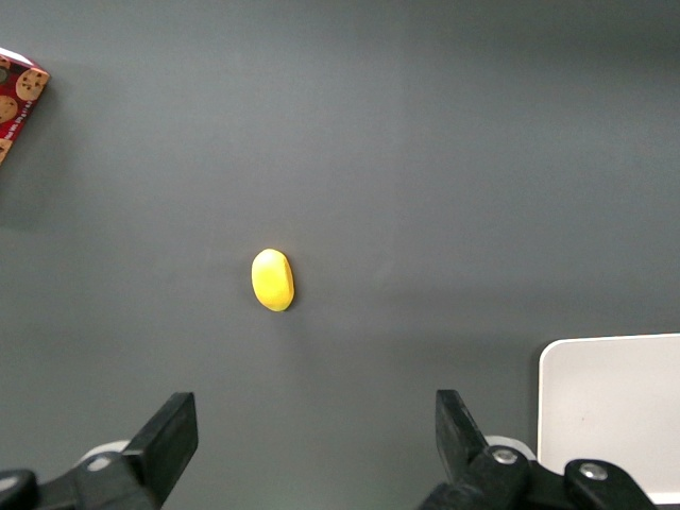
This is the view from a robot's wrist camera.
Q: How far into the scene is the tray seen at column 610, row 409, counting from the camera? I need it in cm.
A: 59.5 cm or so.
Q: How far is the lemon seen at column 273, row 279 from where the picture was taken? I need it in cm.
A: The camera is 52.9 cm from the lemon seen at column 273, row 279.
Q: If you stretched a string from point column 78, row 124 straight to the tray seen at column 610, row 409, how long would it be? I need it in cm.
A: The distance is about 84.3 cm.
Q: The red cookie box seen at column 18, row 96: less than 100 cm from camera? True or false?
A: true
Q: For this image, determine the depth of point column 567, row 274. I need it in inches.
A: Roughly 22.2 in.
